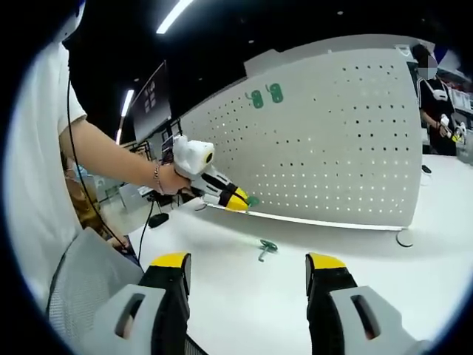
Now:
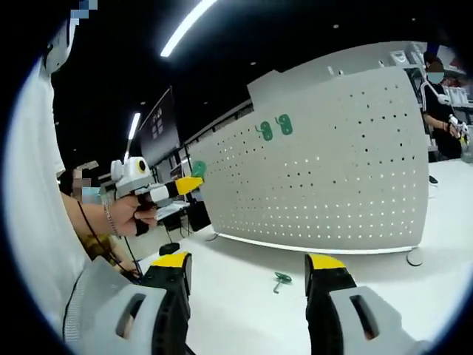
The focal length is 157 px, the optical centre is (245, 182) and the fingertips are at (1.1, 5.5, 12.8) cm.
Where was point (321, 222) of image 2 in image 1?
[309, 191]
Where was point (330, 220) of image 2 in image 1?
[318, 190]
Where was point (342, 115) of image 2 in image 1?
[334, 87]
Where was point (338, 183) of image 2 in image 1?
[328, 153]
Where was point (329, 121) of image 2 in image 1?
[321, 92]
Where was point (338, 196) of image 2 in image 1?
[327, 166]
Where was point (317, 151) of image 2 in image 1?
[307, 122]
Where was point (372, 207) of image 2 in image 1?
[362, 180]
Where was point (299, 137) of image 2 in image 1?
[290, 106]
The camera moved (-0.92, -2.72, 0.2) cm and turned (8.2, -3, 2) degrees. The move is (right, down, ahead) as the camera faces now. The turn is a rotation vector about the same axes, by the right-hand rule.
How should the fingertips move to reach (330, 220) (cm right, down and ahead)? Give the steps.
Same point in image 1: (318, 190)
Lens distortion: too large to triangulate
Depth by eye: about 30.5 cm
Right of the camera: about 19.0 cm
Down from the camera: about 8.6 cm
From the fingertips = (right, down, depth) - fingertips = (19.0, 8.6, 30.5) - (1.1, 5.5, 12.8) = (17.9, 3.1, 17.7) cm
Between the fingers? no
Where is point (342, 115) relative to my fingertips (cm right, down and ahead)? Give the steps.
Same point in image 1: (334, 87)
Lens distortion: too large to triangulate
Depth by eye: about 23.3 cm
Right of the camera: about 18.2 cm
Down from the camera: about -12.4 cm
From the fingertips = (right, down, depth) - fingertips = (18.2, -12.4, 23.3) - (1.1, 5.5, 12.8) = (17.1, -17.9, 10.5) cm
Between the fingers? no
